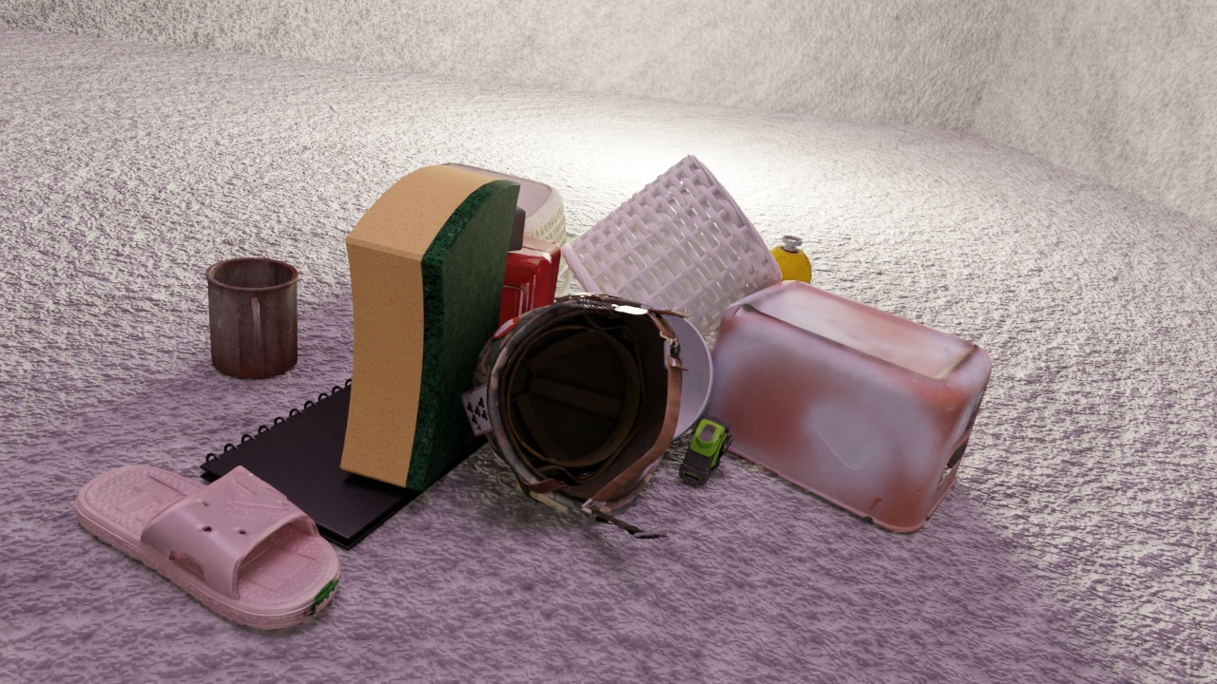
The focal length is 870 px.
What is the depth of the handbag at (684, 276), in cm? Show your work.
Edge pixels: (611, 269), (758, 268)
Actual span ≈ 20.9 cm
Span in the image = √((758 - 611)² + (269 - 268)²) = 147 px
Distance = focal length × actual span / span in the image = 870 × 20.9 / 147 = 123.7 cm
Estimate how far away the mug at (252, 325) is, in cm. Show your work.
Edge pixels: (251, 257), (252, 379)
Actual span ≈ 12.7 cm
Span in the image = √((252 - 251)² + (379 - 257)²) = 122 px
Distance = focal length × actual span / span in the image = 870 × 12.7 / 122 = 90.6 cm
